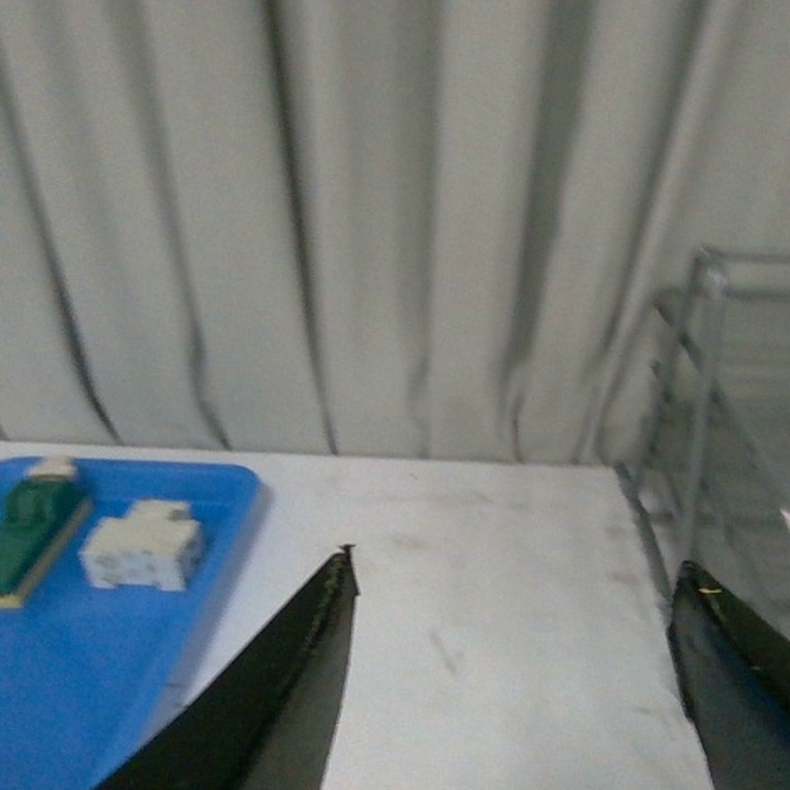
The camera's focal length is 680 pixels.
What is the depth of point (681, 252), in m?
0.527
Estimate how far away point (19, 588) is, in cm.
50.6
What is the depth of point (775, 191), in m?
0.496
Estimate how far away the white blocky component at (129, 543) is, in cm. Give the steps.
Physical size ≈ 8.5 cm
Endpoints: (87, 542), (201, 546)
Size in the image = √((201 - 87)² + (546 - 542)²) = 114 px
Depth = focal length × physical size / size in the image = 680 × 8.5 / 114 = 50.7 cm
